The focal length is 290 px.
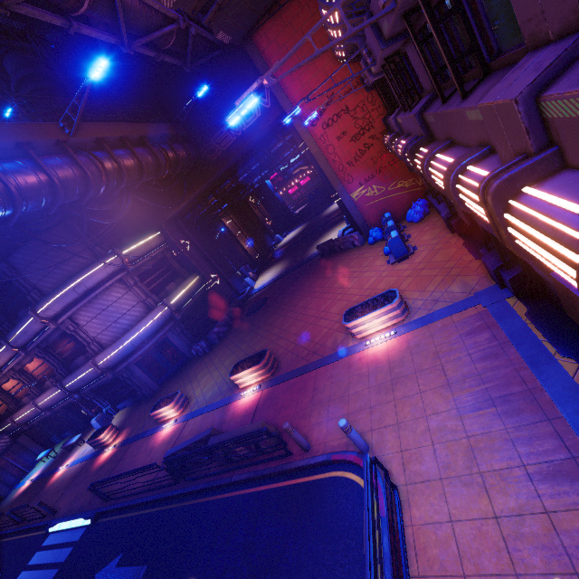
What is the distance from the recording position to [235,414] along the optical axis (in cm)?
1198

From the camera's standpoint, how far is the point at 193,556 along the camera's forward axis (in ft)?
26.1

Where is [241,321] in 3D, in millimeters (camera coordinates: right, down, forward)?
(-3660, 2428, 21891)

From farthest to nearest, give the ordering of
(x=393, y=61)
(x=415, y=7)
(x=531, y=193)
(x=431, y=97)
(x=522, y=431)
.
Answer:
(x=393, y=61) → (x=431, y=97) → (x=522, y=431) → (x=415, y=7) → (x=531, y=193)

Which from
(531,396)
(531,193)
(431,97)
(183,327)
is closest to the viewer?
(531,193)

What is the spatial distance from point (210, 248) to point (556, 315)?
26.0 metres

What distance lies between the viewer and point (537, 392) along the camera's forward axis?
571 cm

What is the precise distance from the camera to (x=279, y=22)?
46.5 ft

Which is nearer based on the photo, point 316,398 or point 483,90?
point 483,90

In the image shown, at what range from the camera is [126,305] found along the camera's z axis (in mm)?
19766

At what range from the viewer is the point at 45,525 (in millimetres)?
15172

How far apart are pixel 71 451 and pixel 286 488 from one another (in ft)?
77.1

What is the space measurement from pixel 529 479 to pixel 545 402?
1533 millimetres

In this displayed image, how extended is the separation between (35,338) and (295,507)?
70.9 feet

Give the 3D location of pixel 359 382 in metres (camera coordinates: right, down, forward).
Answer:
(2.18, 2.88, 9.00)

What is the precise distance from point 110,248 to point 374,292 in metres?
18.3

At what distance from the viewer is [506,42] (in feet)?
12.3

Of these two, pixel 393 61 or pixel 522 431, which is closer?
pixel 522 431

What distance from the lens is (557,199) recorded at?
226cm

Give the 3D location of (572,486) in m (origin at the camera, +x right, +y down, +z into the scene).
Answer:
(4.31, 3.00, 4.41)

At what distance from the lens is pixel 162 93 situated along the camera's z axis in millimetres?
18828

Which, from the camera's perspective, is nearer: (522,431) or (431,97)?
(522,431)

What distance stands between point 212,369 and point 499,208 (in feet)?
56.9
